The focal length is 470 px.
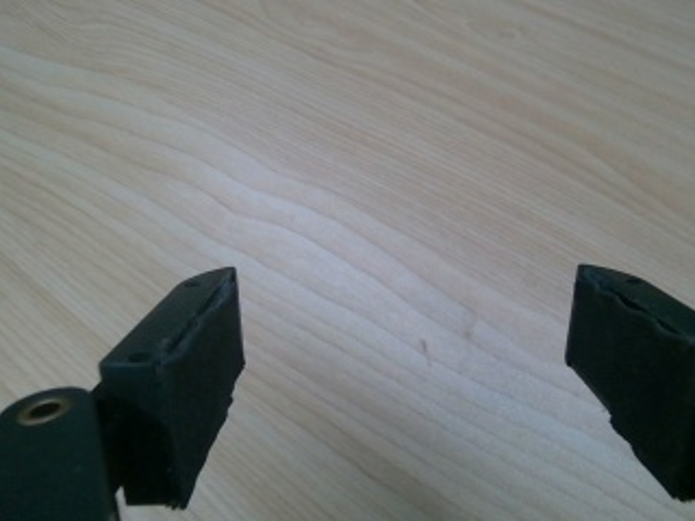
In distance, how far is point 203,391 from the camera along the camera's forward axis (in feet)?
0.260

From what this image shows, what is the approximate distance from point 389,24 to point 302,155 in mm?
114

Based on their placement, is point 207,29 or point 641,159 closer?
point 641,159

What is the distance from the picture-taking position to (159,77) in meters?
0.243

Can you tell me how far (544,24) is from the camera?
11.02 inches

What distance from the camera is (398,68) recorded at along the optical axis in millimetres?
254

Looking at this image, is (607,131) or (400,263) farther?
(607,131)

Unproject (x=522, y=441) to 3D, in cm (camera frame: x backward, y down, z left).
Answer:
(-15.4, 6.0, -5.8)

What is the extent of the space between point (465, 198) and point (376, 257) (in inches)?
2.02

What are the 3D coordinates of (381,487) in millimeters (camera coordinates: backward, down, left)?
(-146, 70, -11)

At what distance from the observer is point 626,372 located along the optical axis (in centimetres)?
8.0

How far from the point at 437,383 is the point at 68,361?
127mm

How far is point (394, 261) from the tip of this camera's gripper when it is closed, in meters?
0.078

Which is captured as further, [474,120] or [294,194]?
[474,120]

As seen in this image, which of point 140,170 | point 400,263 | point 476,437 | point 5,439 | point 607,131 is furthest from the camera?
point 607,131

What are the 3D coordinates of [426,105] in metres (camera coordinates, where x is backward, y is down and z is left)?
(-0.239, -0.079, -0.041)

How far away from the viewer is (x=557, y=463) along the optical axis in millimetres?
151

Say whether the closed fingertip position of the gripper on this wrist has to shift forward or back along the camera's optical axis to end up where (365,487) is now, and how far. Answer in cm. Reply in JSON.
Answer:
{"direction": "forward", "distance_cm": 3.4}

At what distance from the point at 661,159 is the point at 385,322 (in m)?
0.165

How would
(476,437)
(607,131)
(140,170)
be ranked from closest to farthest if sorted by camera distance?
1. (476,437)
2. (140,170)
3. (607,131)

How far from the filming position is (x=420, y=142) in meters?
0.225

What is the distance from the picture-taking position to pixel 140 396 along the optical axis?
0.067 metres

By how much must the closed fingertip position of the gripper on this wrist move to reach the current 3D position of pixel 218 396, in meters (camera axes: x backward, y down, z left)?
(0.026, 0.018, 0.036)

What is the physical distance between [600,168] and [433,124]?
0.082m

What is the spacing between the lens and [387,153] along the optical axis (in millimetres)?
221

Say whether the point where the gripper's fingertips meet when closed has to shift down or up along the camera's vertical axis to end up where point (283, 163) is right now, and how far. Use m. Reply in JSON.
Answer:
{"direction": "up", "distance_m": 0.050}

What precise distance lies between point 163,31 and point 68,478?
0.269 metres
